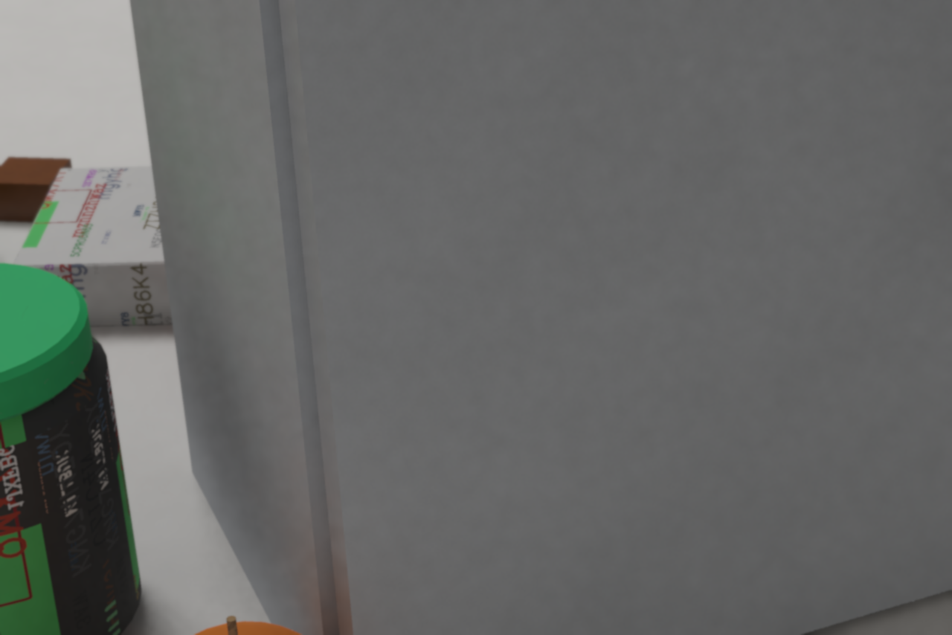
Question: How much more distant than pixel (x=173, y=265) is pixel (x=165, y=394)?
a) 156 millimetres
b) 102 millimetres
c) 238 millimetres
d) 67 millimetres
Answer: b)

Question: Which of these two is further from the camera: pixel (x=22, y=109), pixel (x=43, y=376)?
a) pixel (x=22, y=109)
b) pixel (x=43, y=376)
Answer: a)

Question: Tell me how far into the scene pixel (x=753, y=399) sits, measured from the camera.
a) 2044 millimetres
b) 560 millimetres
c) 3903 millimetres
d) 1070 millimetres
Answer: b)

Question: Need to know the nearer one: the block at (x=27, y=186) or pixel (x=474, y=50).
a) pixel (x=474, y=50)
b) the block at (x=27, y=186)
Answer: a)

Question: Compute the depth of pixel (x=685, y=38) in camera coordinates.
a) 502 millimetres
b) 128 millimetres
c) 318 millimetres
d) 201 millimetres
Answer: a)

